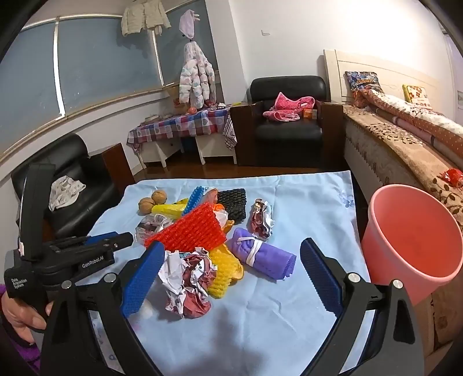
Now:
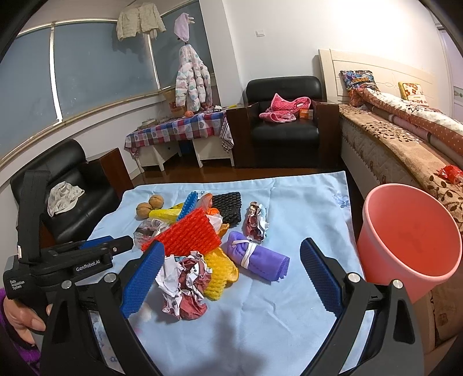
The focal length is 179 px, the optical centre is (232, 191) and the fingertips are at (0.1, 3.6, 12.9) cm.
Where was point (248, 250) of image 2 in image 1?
[254, 247]
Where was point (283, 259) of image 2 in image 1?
[290, 257]
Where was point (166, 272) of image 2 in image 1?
[170, 268]
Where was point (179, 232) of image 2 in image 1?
[185, 228]
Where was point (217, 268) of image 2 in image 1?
[221, 265]
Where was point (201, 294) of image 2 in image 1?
[205, 291]
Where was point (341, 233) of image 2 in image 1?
[347, 232]
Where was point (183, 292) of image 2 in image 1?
[187, 289]
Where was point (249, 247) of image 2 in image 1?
[255, 244]
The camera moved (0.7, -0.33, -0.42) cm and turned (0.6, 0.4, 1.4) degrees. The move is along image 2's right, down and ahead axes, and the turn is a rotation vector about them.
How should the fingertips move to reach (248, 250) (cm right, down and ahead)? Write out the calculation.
Same point in image 1: (254, 247)
Lens distortion: small
With the camera's turn undone = (254, 247) rotated by (-0.6, -0.4, -1.4) degrees = (254, 248)
Shift in x = 254 - 248 = 6 px, too small to triangulate
Estimated depth ≈ 22.1 cm
Right of the camera ≈ 2.1 cm
Down from the camera ≈ 7.6 cm
Offset = (right, down, depth) - fingertips = (2.1, 7.6, 22.1) - (0.1, 3.6, 12.9) = (2.0, 4.0, 9.2) cm
Between the fingers? no
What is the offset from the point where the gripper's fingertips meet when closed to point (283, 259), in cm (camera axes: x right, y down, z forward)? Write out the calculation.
Same point in image 1: (290, 257)
Lens distortion: small
With the camera's turn undone = (290, 257) rotated by (-0.6, -0.4, -1.4) degrees = (290, 258)
Shift in x = 290 - 283 = 7 px, too small to triangulate
Estimated depth ≈ 18.8 cm
Right of the camera ≈ 5.8 cm
Down from the camera ≈ 7.8 cm
Offset = (right, down, depth) - fingertips = (5.8, 7.8, 18.8) - (0.1, 3.6, 12.9) = (5.7, 4.2, 5.9) cm
Between the fingers? no
